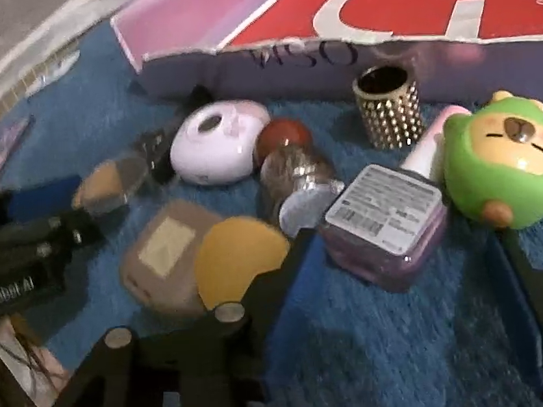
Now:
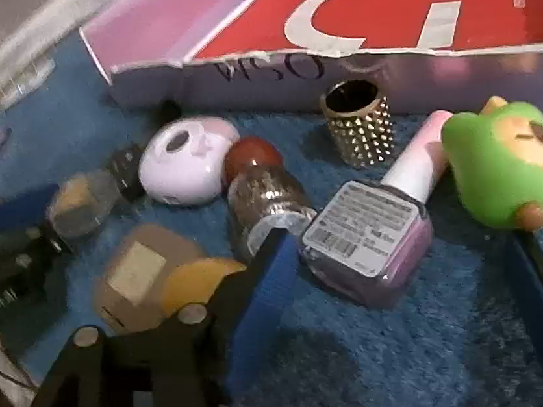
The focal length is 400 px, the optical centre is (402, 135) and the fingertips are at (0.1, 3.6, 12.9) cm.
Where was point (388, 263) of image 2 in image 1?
[415, 241]
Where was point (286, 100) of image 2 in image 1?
[317, 87]
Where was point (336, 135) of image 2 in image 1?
[366, 117]
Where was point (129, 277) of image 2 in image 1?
[158, 250]
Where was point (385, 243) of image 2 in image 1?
[411, 222]
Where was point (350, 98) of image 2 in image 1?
[381, 82]
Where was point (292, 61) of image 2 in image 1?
[326, 48]
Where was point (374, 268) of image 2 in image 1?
[401, 246]
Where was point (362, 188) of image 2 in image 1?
[384, 171]
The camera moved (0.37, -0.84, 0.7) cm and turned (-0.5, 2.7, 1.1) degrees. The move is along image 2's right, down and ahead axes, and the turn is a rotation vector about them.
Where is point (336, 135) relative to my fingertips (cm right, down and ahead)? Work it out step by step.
Match in image 1: (366, 117)
Lens distortion: small
With the camera's turn undone = (366, 117) rotated by (0.5, -2.7, -1.1) degrees = (347, 114)
Disparity in y = 114 - 135 = -21 px
Pixels from centre = 114 - 135 = -21 px
Depth = (focal length * move down - pixels from centre * move ahead) / disparity = (400 * (-0.84) - (-21) * 0.7) / (-21) = (-336 - (-14.7)) / (-21) = -321.3 / (-21) = 15.3 cm
Right of the camera = (x - centre x) * depth / focal length = (336 - 402) * 15.3 / 400 = -2.5 cm
Down from the camera = (y - centre y) * depth / focal length = (135 - 135) * 15.3 / 400 = 0.0 cm
Offset = (right, down, depth) - fingertips = (-2.5, 0.0, 15.3) - (0.1, 3.6, 12.9) = (-2.6, -3.6, 2.4) cm
Would closing now pinch that exact spot? no
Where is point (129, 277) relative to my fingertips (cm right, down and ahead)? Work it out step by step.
Match in image 1: (158, 250)
Lens distortion: too large to triangulate
Estimated depth ≈ 11.6 cm
Right of the camera ≈ -10.1 cm
Down from the camera ≈ 5.3 cm
Offset = (right, down, depth) - fingertips = (-10.1, 5.3, 11.6) - (0.1, 3.6, 12.9) = (-10.2, 1.7, -1.3) cm
Would closing now pinch that exact spot? no
